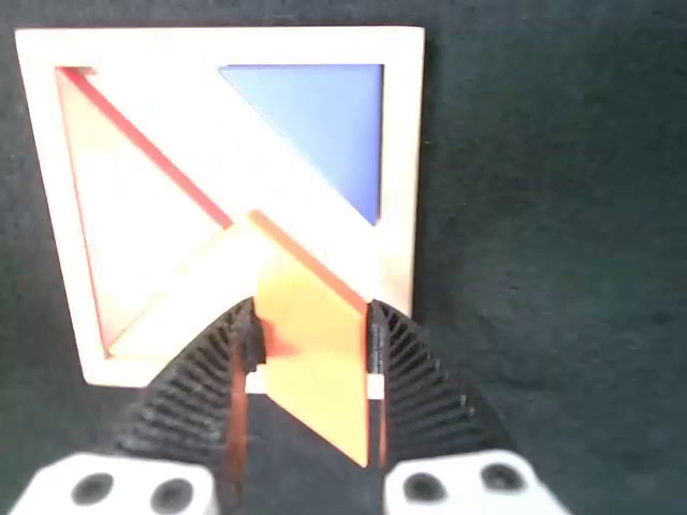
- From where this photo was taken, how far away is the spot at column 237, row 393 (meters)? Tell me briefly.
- Approximately 0.102m.
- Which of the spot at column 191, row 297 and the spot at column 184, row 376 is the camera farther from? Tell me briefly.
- I think the spot at column 191, row 297.
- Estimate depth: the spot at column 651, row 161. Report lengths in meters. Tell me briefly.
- Its depth is about 0.147m.
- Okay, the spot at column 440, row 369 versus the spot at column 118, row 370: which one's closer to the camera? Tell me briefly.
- It looks like the spot at column 440, row 369 is nearer.
